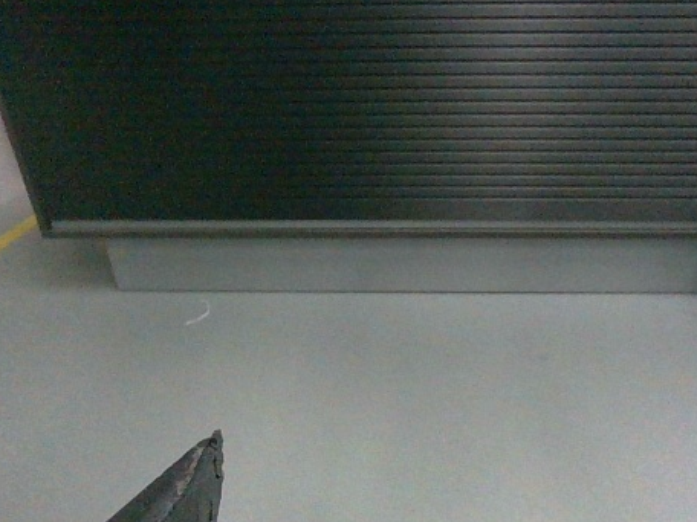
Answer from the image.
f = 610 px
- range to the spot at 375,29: 105.4 centimetres
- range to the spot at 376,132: 113.4 centimetres
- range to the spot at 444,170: 114.4 centimetres
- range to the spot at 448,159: 113.5 centimetres
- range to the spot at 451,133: 112.1 centimetres
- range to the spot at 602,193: 110.8 centimetres
